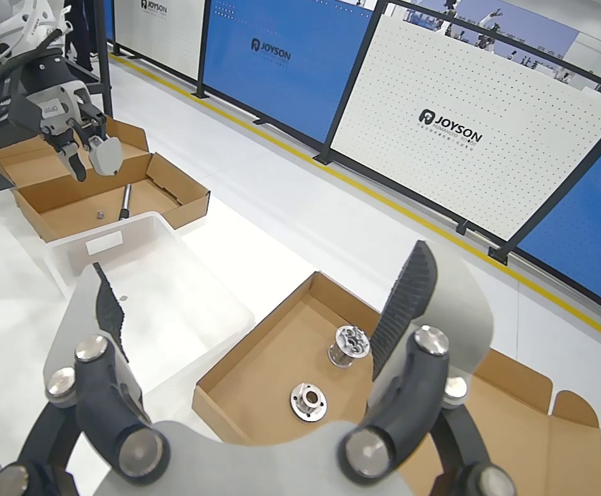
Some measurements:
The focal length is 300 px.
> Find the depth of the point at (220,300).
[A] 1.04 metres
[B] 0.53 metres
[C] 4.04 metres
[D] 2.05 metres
[B] 0.53 metres
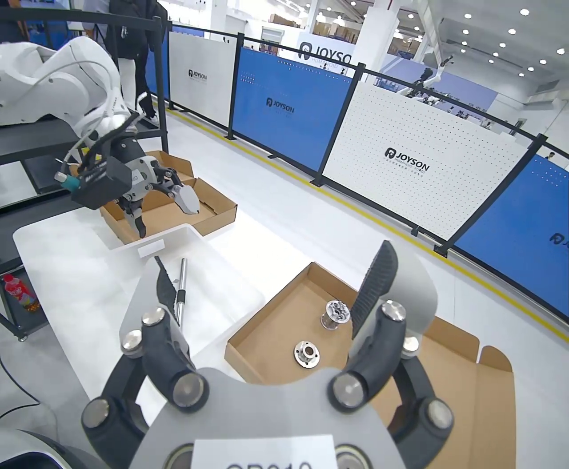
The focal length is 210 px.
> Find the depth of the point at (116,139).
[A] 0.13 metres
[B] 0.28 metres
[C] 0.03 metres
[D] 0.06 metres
[B] 0.28 metres
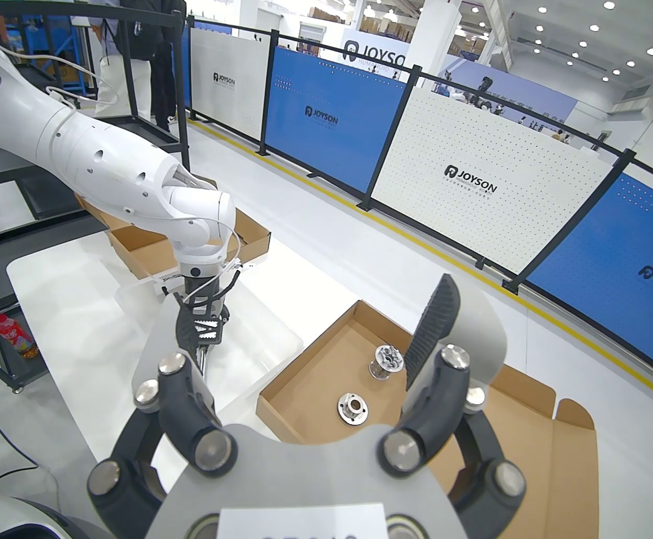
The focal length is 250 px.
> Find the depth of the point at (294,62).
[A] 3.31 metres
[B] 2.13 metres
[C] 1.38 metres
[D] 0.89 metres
[B] 2.13 metres
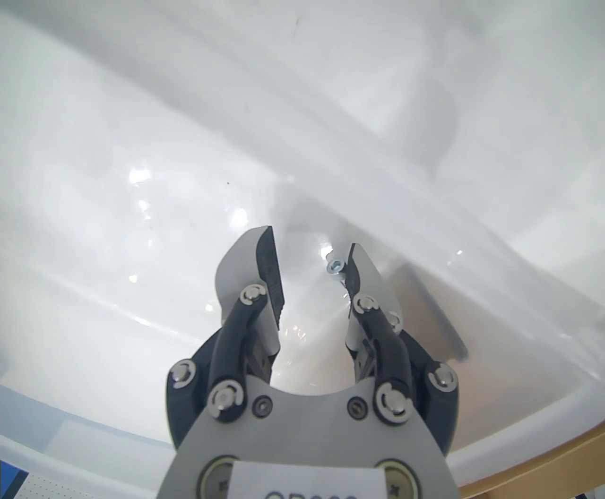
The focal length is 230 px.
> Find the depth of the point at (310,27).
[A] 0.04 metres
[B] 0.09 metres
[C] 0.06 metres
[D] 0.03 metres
[B] 0.09 metres
